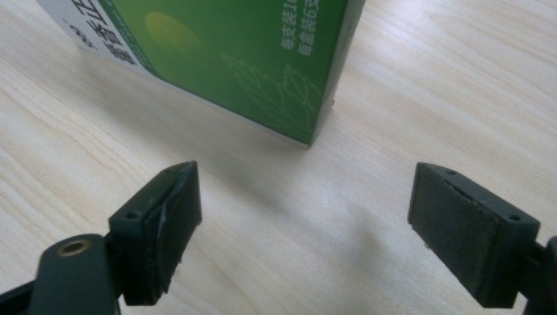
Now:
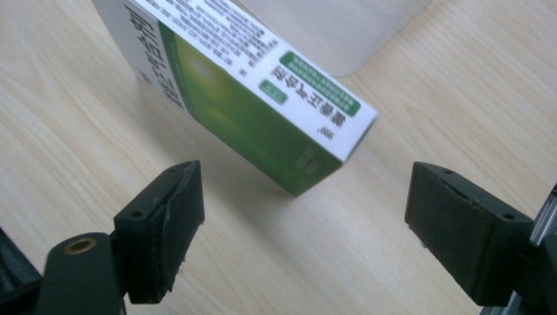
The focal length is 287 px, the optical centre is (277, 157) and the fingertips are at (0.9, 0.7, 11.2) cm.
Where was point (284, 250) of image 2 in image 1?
[305, 220]
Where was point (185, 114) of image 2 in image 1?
[144, 74]
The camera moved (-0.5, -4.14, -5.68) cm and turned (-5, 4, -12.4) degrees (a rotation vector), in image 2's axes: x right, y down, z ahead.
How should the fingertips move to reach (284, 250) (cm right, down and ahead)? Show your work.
Same point in image 1: (305, 220)
Lens distortion: small
Without the rotation = (305, 220) rotated by (5, -4, 12.4) degrees = (274, 197)
Shift in y = 197 - 250 = -53 px
Pixels from centre = 197 - 157 = 40 px
Depth = (focal length · move down - pixels from centre · move ahead) / shift = (287 · (-4.14) - 40 · (-5.68)) / (-53) = (-1188.18 - (-227.2)) / (-53) = -960.98 / (-53) = 18.1 cm
Right of the camera = (x - centre x) · depth / focal length = (284 - 277) · 18.1 / 287 = 0.4 cm
Down from the camera = (y - centre y) · depth / focal length = (250 - 157) · 18.1 / 287 = 5.9 cm
Offset = (right, down, depth) - fingertips = (0.4, 5.9, 18.1) - (0.9, 0.7, 11.2) = (-0.5, 5.2, 6.9) cm
Between the fingers? no
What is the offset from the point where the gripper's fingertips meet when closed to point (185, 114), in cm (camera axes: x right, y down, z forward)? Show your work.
Same point in image 1: (144, 74)
Lens distortion: small
Without the rotation = (144, 74) rotated by (5, -4, 12.4) degrees = (139, 12)
Shift in y = 12 - 114 = -102 px
Pixels from centre = 12 - 157 = -145 px
Depth = (focal length · move down - pixels from centre · move ahead) / shift = (287 · (-4.14) - (-145) · (-5.68)) / (-102) = (-1188.18 - 823.6) / (-102) = -2011.78 / (-102) = 19.7 cm
Right of the camera = (x - centre x) · depth / focal length = (185 - 277) · 19.7 / 287 = -6.3 cm
Down from the camera = (y - centre y) · depth / focal length = (114 - 157) · 19.7 / 287 = -3.0 cm
Offset = (right, down, depth) - fingertips = (-6.3, -3.0, 19.7) - (0.9, 0.7, 11.2) = (-7.2, -3.7, 8.5) cm
Between the fingers? no
